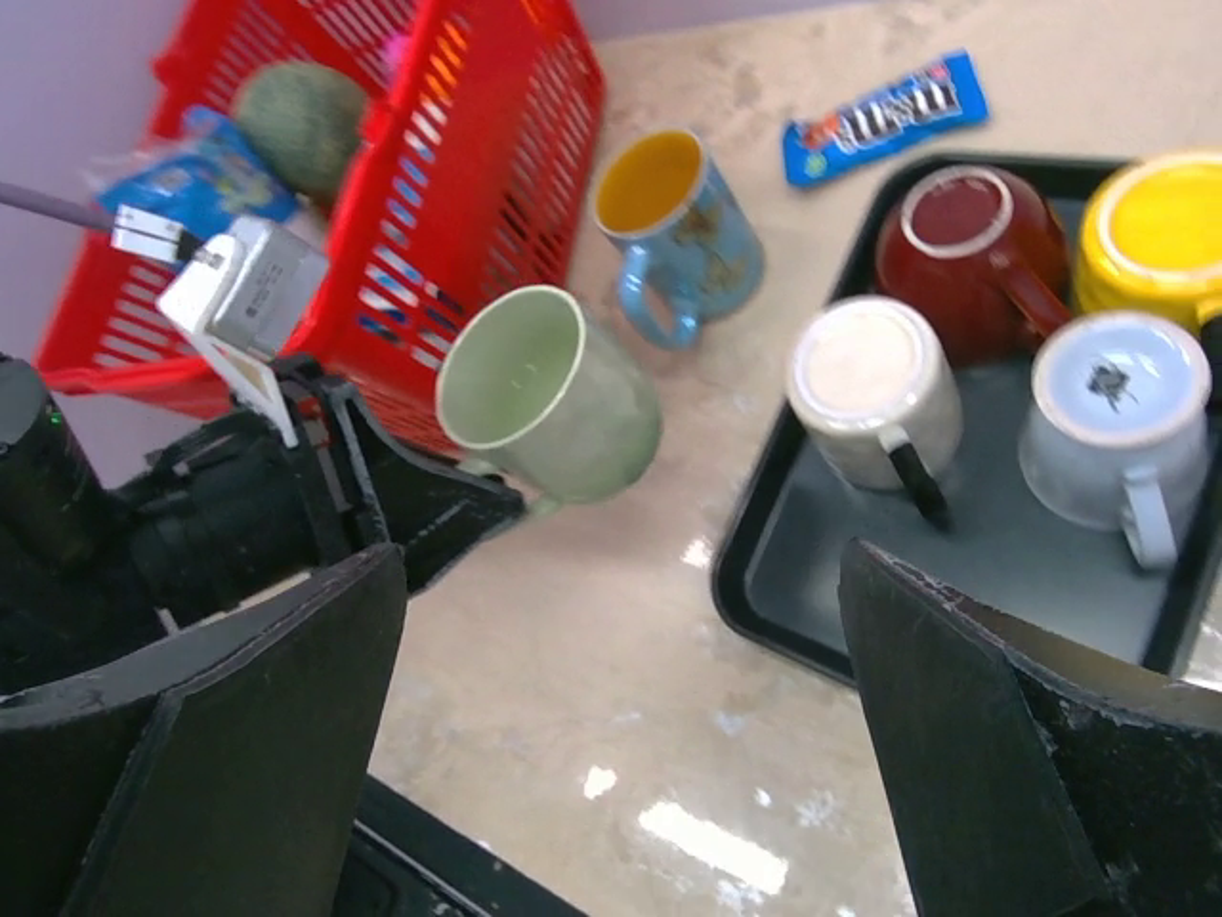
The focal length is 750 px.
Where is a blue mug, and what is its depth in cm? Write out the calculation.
Pixel: (673, 256)
Edges: (621, 153), (717, 318)
Span in the image = sqrt((717 - 621)^2 + (318 - 153)^2) = 191 px
Actual span: about 13.1 cm
Distance = focal length * actual span / span in the image = 750 * 13.1 / 191 = 51.4 cm
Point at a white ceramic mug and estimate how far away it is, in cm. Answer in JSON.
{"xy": [1114, 444], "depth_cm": 32.3}
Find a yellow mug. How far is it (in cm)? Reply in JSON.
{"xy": [1152, 224], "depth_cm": 35.3}
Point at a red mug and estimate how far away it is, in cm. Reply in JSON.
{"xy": [969, 253], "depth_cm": 39.8}
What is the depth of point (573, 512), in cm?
56.5
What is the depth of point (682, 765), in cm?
46.2
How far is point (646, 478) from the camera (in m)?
0.55
